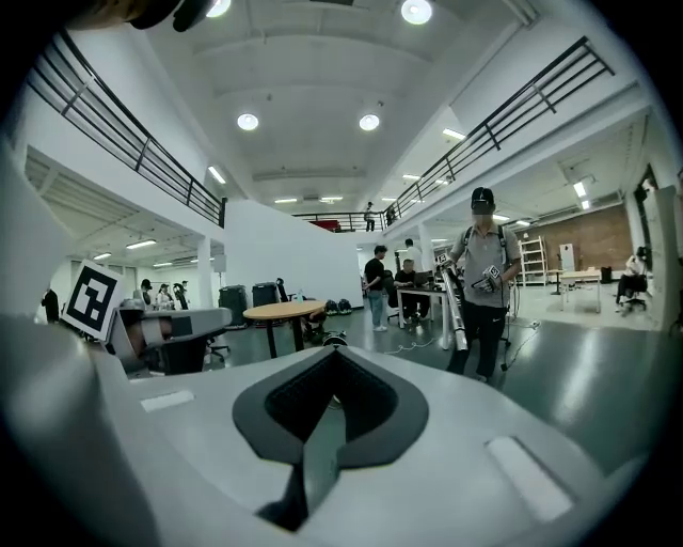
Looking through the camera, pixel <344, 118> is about 12 feet away.
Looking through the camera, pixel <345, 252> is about 15 feet away.
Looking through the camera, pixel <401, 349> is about 6 feet away.
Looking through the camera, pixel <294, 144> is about 14 feet away.
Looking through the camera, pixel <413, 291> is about 7 feet away.
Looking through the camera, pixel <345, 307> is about 13 feet away.
